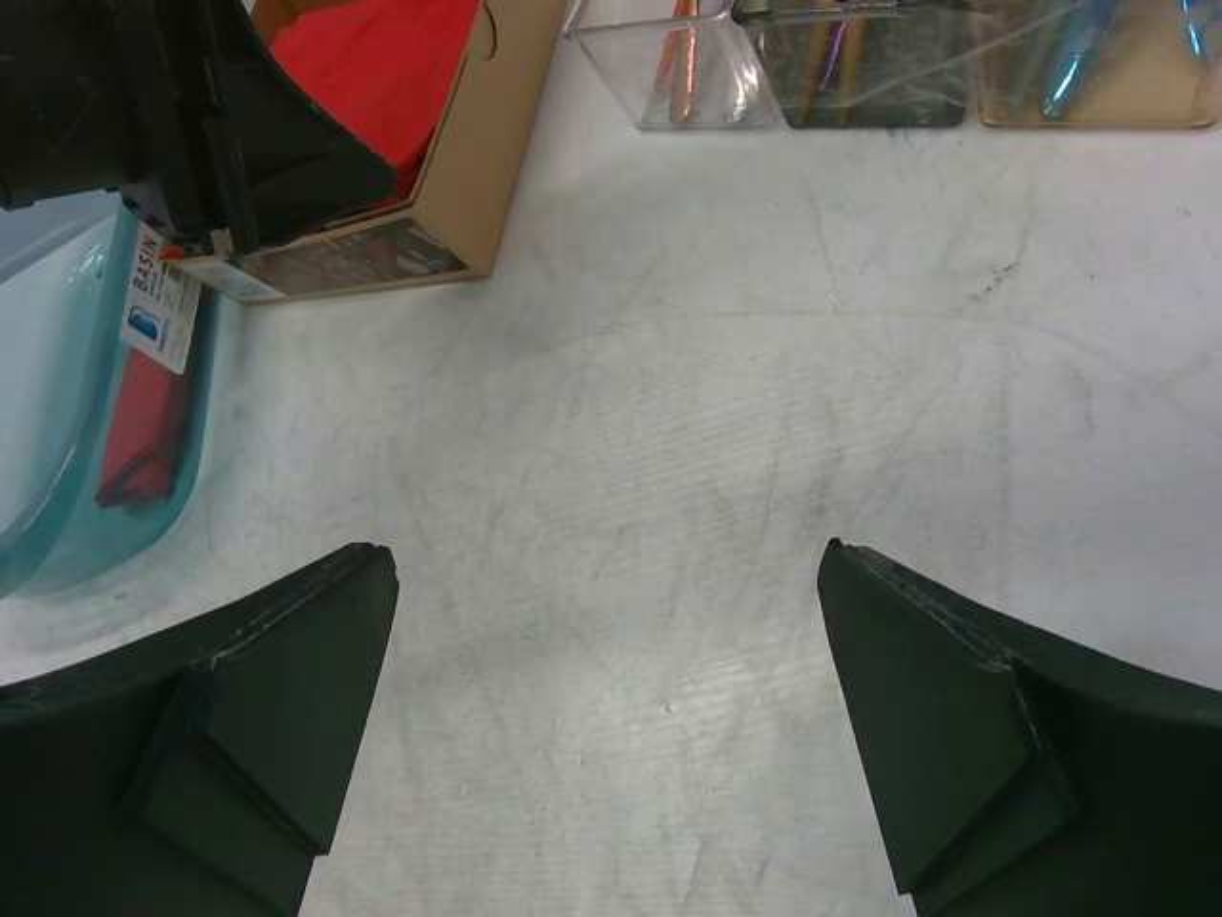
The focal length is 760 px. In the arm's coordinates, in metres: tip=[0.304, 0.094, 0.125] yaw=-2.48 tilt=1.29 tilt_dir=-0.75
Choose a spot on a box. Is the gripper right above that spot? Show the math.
Box: at (440, 237)
Spot straight below the gripper: (785, 636)
Error right in the picture: about -0.138 m
Error up in the picture: about 0.190 m
Picture right, in the arm's axes = (cos(yaw), sin(yaw)) = (cos(-2.48), sin(-2.48)) = (-0.789, -0.614)
Picture up, in the arm's axes = (-sin(yaw), cos(yaw)) = (0.614, -0.789)
Move = error right * picture right + error up * picture up = -0.138 * (-0.789, -0.614) + 0.190 * (0.614, -0.789) = (0.226, -0.065) m
Goal = tip + move = (0.304, 0.094) + (0.226, -0.065) = (0.530, 0.029) m
Distance to move = sqrt(0.226^2 + (-0.065)^2) = 0.235 m
Lined up (within 0.02 m)? 0.235 >= 0.02, so no
